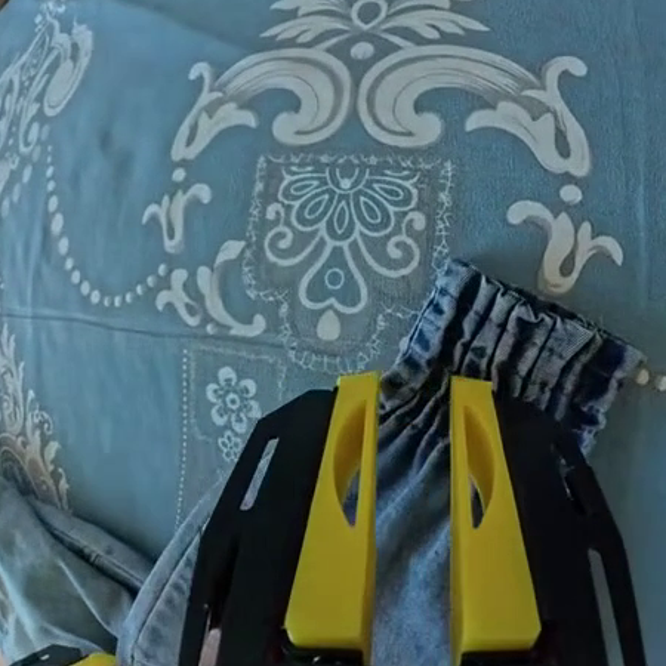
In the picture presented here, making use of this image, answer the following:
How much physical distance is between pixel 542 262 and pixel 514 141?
0.069 metres

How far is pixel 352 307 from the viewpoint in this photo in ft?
0.745

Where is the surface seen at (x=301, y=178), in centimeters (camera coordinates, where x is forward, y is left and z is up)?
(24.1, 2.0, 9.1)

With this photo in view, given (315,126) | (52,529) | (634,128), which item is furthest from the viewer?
(52,529)

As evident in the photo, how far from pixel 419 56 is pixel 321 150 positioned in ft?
0.265

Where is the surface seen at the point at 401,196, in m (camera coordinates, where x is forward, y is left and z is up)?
(0.219, -0.035, 0.075)

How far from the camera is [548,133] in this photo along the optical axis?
0.192 m

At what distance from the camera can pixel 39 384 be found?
32.0cm

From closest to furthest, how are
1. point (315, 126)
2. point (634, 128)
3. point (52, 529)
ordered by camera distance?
1. point (634, 128)
2. point (315, 126)
3. point (52, 529)

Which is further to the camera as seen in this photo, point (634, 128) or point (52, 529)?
point (52, 529)

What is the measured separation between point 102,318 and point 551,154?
31.4cm

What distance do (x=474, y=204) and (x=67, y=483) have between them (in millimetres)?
370

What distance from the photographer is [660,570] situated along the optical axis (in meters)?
0.157

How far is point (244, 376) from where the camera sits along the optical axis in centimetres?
25.0

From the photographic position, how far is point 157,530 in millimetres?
270

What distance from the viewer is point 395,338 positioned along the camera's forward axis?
218 millimetres

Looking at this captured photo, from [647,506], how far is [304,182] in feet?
0.871

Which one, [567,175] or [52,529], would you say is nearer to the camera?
[567,175]

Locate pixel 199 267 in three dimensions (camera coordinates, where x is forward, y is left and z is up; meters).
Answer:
(0.264, 0.086, 0.043)

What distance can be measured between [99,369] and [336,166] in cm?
22.2

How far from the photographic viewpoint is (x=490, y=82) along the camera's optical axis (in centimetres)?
20.4

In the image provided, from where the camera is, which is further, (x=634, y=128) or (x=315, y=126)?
(x=315, y=126)

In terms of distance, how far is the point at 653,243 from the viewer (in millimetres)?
171
